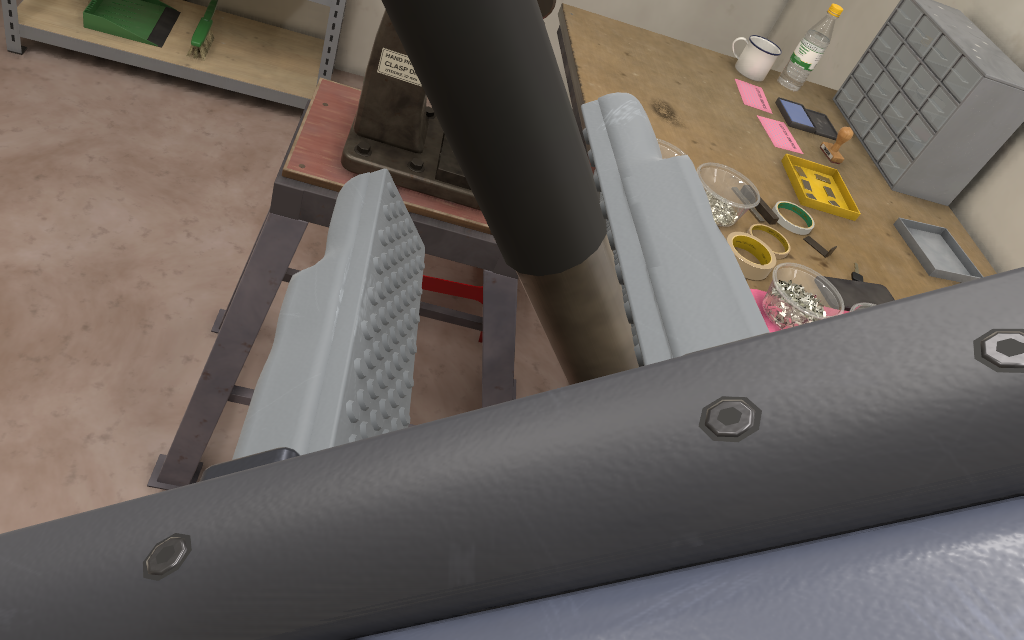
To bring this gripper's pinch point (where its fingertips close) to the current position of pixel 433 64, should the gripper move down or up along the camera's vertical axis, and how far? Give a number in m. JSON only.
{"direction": "up", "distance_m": 0.026}

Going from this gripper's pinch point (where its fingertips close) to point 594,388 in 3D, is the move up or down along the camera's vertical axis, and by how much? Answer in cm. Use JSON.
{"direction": "down", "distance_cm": 3.3}

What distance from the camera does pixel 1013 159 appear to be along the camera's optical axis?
1707 millimetres

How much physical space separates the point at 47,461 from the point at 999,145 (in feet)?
6.77

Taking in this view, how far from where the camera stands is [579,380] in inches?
9.76

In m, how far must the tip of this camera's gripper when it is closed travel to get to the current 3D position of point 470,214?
1.11

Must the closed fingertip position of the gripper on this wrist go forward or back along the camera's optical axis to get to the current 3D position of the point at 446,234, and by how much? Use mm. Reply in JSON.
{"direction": "forward", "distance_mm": 1086}

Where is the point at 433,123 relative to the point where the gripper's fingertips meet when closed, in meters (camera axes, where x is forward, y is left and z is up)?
(1.193, 0.132, 0.309)

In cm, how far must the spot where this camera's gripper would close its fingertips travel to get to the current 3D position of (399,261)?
2.7

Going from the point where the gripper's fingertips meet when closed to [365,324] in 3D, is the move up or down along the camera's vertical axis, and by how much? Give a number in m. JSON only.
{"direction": "down", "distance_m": 0.028}

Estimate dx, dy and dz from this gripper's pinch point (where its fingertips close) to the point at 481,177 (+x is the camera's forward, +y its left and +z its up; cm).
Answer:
(3.5, 0.5, 0.7)

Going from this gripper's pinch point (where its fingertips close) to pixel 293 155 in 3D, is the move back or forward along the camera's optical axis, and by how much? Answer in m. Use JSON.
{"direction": "forward", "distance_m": 1.056}

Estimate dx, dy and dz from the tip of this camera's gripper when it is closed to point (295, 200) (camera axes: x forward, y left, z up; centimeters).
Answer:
(104.4, 32.7, 15.5)

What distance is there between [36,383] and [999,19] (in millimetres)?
2261

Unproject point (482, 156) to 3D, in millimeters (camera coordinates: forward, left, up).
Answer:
(182, 7, 38)

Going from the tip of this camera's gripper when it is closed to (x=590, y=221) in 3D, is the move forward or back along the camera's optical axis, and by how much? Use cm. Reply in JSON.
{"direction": "forward", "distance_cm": 4.9}

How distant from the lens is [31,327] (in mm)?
1684

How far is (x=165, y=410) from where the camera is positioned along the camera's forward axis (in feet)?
5.42

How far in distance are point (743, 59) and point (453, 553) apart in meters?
2.09

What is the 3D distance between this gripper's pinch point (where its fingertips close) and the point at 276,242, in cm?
115.7
